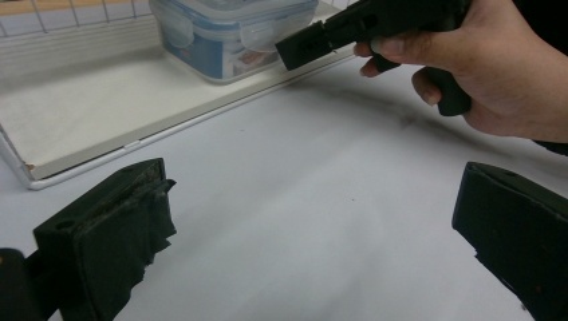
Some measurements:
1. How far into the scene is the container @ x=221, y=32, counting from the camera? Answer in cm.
approx. 20.4 cm
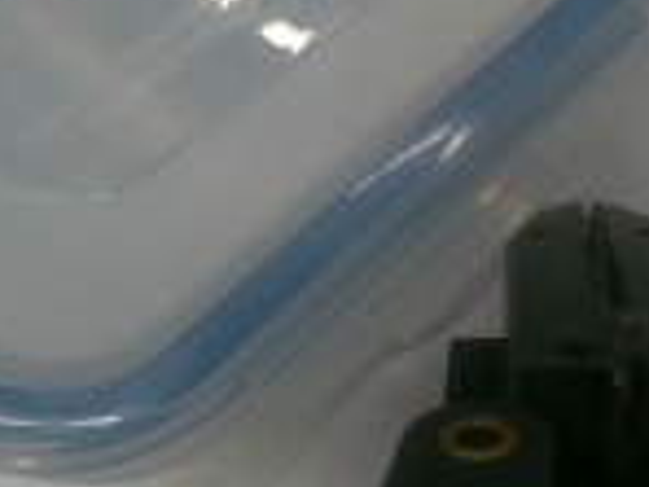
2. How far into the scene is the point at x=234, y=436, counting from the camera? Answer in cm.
approx. 12.6 cm
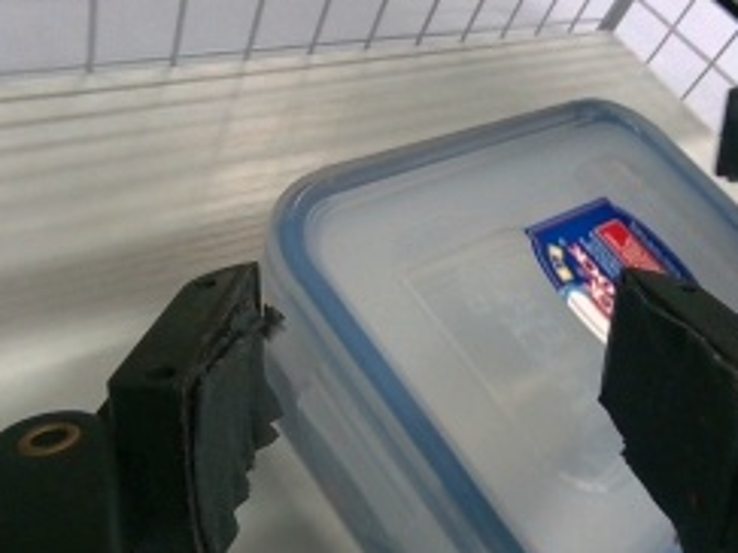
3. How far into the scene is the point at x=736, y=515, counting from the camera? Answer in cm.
approx. 6.6 cm
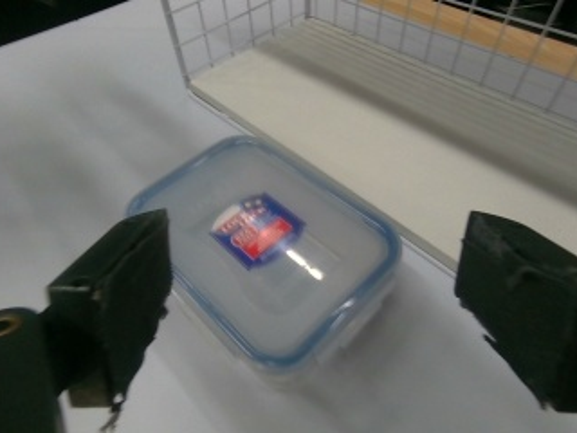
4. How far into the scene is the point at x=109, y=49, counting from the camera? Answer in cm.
approx. 40.4 cm
